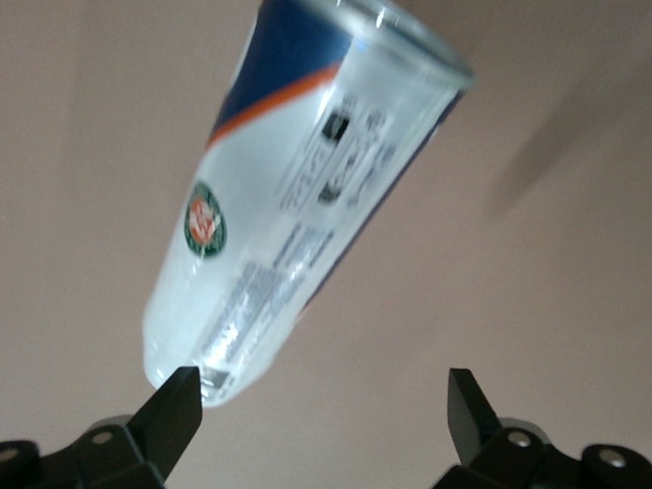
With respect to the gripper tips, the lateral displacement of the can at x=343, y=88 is 0.8 cm right.
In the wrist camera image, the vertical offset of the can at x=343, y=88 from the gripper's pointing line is 10.6 cm up.
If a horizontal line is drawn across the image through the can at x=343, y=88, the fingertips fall below it.
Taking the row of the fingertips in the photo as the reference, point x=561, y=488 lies below it.
